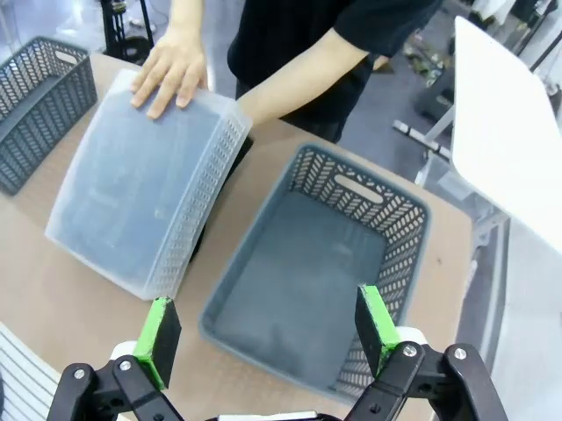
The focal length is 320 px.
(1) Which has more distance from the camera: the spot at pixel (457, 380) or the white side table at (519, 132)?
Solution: the white side table at (519, 132)
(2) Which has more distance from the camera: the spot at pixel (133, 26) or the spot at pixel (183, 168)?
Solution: the spot at pixel (133, 26)
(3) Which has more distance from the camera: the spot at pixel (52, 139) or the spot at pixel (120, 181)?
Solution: the spot at pixel (52, 139)
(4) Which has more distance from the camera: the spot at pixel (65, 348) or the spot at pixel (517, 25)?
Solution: the spot at pixel (517, 25)
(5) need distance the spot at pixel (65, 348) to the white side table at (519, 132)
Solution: 132.8 centimetres
